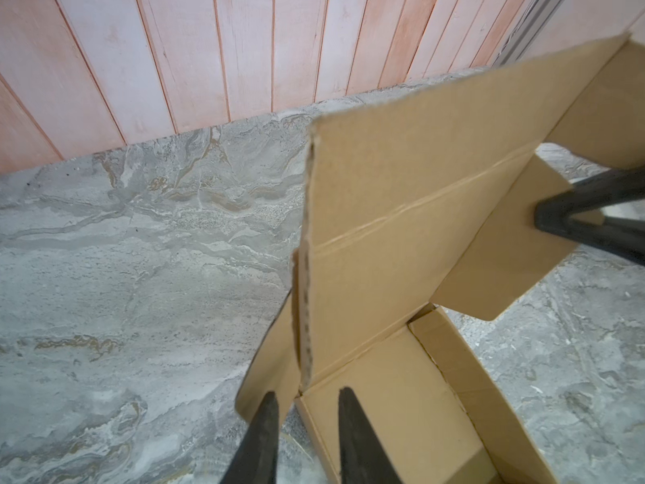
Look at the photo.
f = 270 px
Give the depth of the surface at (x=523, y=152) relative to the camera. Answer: Its depth is about 14.1 cm.
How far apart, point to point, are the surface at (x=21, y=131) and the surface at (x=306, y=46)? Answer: Around 35.3 cm, point to point.
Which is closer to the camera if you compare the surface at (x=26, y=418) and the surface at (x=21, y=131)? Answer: The nearer one is the surface at (x=26, y=418).
